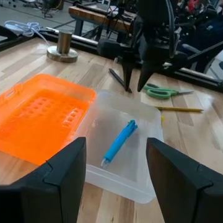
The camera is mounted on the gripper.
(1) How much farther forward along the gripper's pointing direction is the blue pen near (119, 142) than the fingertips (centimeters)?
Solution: 20.3 centimeters along the approach axis.
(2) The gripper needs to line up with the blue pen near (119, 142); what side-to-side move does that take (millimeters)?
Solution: 20 millimeters right, more or less.
